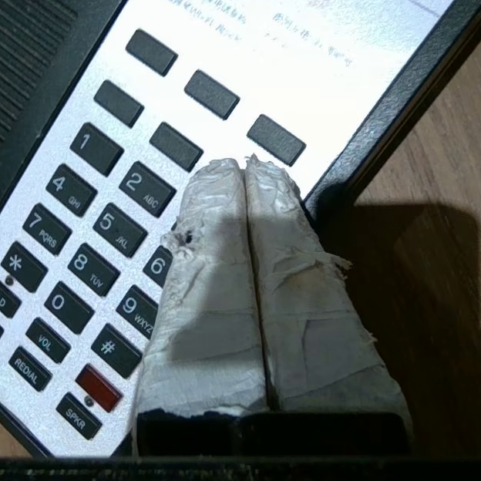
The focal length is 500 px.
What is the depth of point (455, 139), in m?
0.160
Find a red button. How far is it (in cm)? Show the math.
Location: (105, 395)
Opposite edges: (81, 372), (115, 404)
Span in the image = sqrt((115 - 81)^2 + (404 - 372)^2) = 47 px
Real span ≈ 1.5 cm
Distance = focal length * real span / span in the image = 500 * 1.5 / 47 = 16.0 cm
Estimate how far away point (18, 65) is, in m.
0.163
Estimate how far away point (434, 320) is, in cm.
16.0
